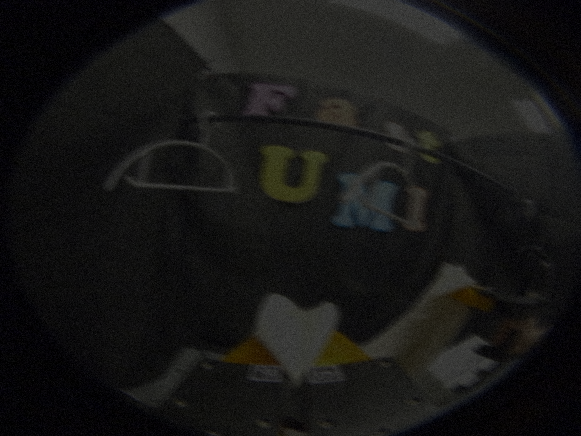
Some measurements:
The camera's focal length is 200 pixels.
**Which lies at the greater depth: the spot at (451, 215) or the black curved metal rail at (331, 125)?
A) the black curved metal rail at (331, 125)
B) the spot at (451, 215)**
B) the spot at (451, 215)

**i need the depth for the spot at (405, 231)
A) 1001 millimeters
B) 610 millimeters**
A) 1001 millimeters

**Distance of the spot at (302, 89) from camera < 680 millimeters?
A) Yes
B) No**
B) No

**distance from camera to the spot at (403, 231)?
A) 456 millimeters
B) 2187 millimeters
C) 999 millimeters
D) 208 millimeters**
C) 999 millimeters

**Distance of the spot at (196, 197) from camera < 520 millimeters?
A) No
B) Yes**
A) No

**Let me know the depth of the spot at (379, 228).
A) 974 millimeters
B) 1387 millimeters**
A) 974 millimeters

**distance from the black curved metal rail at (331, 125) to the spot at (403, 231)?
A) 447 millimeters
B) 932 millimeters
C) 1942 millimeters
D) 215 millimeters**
B) 932 millimeters

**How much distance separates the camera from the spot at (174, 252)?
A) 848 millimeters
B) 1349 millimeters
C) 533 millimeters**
A) 848 millimeters

